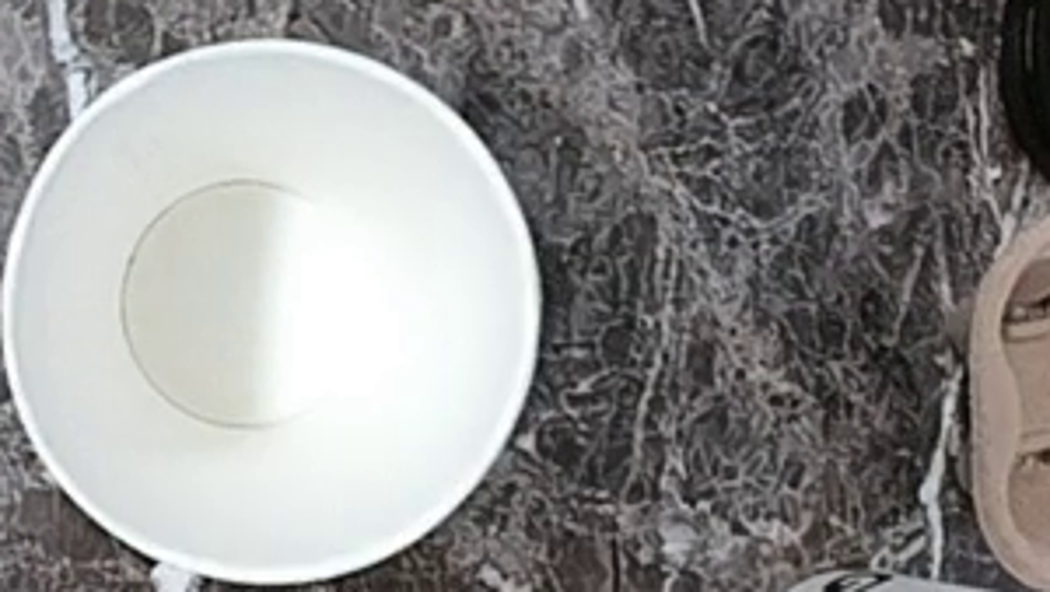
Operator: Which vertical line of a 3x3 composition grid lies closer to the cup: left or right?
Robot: left
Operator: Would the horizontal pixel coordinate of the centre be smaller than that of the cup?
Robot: no
